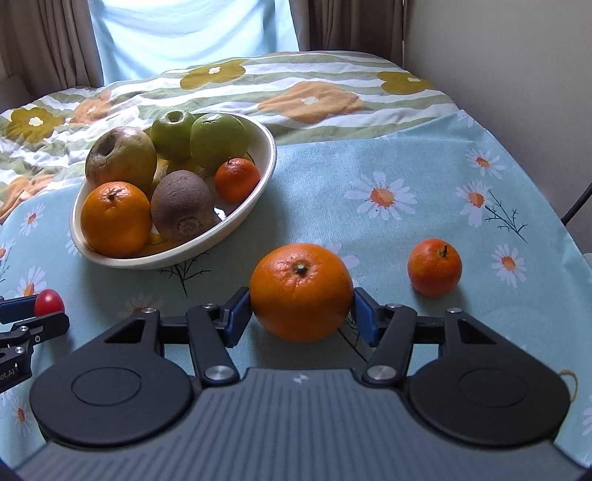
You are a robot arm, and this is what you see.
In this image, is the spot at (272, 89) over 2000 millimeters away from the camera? No
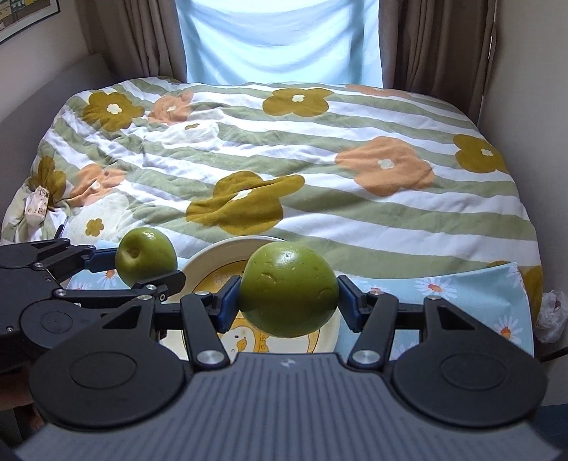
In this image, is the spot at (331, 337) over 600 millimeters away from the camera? No
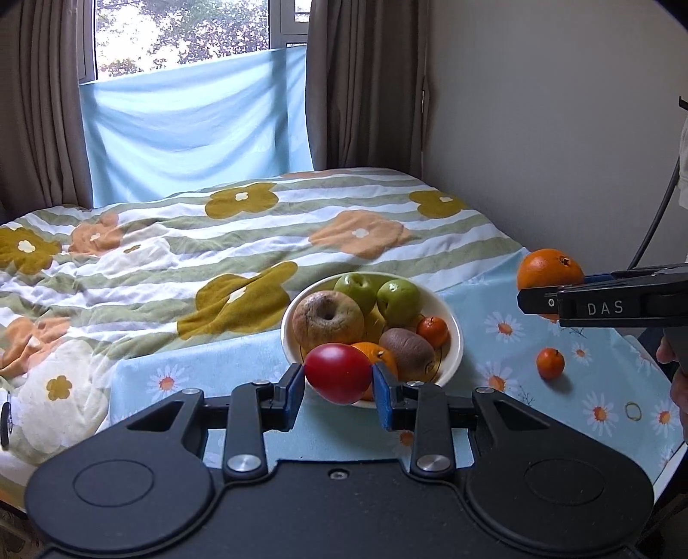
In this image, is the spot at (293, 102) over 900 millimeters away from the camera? Yes
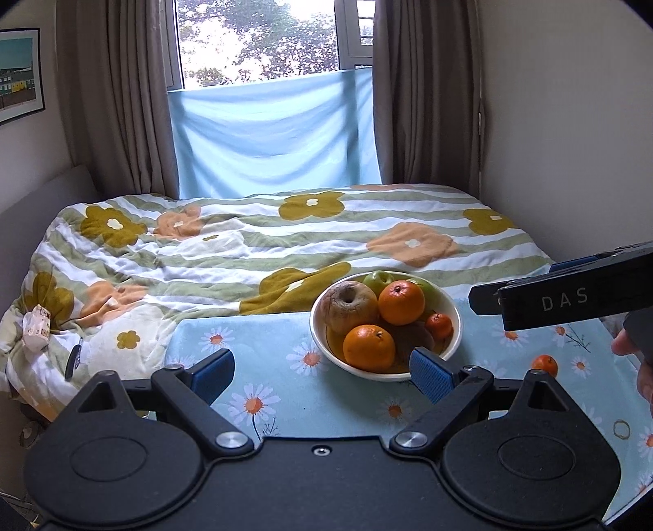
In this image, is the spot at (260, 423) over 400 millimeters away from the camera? No
